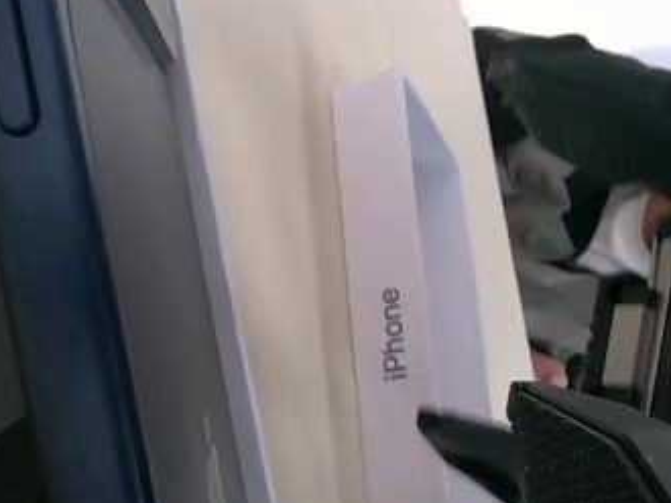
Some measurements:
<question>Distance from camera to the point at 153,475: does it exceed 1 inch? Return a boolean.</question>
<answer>True</answer>
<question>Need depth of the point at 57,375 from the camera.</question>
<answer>2.3 inches or so.</answer>
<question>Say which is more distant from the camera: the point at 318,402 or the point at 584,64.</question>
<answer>Farther: the point at 318,402</answer>
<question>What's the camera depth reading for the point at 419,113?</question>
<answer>It's roughly 13.6 inches from the lens.</answer>
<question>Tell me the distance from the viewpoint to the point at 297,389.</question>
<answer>I'd estimate 9.4 inches.</answer>
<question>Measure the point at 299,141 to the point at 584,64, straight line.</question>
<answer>They're about 5.1 inches apart.</answer>
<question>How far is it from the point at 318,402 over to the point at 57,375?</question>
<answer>I get 7.8 inches.</answer>
